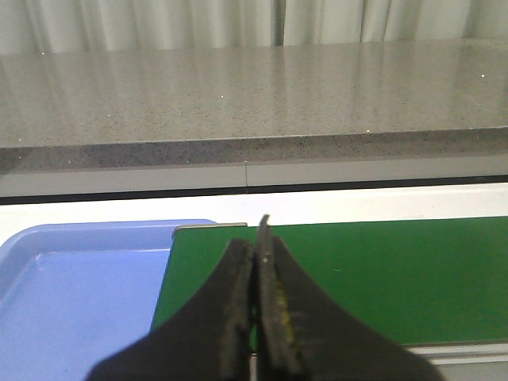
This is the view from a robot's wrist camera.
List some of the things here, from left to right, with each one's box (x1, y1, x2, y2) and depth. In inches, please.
blue plastic tray: [0, 220, 212, 381]; 16.9 in
green board: [152, 217, 508, 344]; 13.4 in

